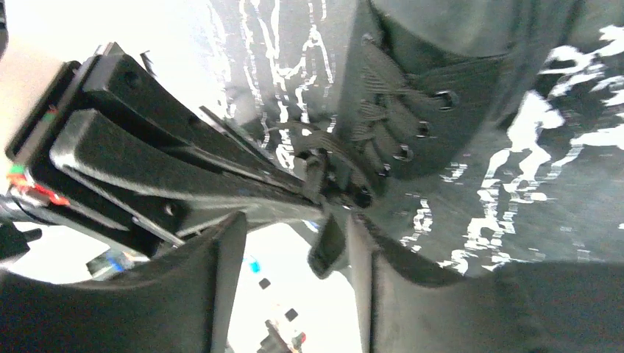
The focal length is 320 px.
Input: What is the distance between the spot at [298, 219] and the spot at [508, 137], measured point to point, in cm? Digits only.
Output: 11.9
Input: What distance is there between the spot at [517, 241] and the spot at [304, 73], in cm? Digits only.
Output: 19.2
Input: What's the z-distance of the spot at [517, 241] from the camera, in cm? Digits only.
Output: 18.8
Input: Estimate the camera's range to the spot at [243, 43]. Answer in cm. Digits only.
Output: 30.7
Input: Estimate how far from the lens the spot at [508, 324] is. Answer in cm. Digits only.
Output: 4.5
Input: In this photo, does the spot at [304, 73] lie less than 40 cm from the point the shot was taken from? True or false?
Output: True.
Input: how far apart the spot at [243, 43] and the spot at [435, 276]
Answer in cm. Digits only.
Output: 29.8
